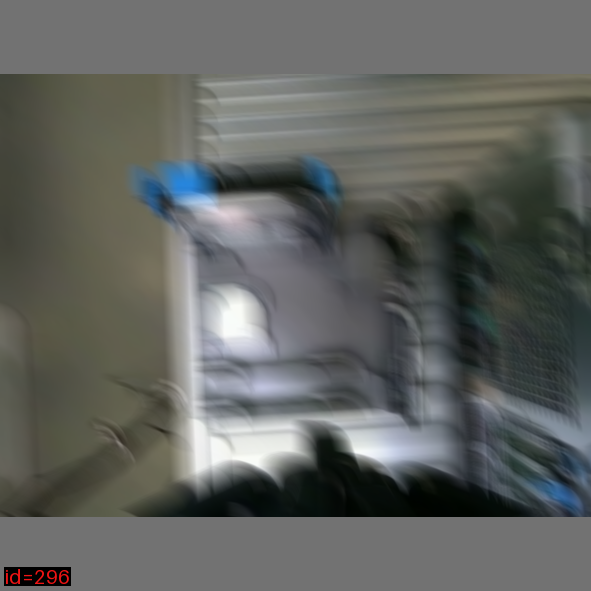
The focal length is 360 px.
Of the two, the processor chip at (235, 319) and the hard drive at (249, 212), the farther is the processor chip.
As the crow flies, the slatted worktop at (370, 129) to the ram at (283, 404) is 0.296 m.
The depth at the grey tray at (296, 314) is 0.359 m.
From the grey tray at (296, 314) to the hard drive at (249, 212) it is 0.151 m.
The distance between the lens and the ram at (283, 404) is 0.355 m.
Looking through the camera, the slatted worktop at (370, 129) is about 0.378 m away.
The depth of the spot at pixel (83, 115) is 1.294 m.
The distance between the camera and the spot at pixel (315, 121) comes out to 0.380 m.
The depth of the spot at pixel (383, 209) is 0.367 m.
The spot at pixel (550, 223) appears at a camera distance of 0.223 m.
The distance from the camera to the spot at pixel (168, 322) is 1.230 m.
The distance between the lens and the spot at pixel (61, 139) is 1.291 m.
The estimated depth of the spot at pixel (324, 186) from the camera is 0.207 m.
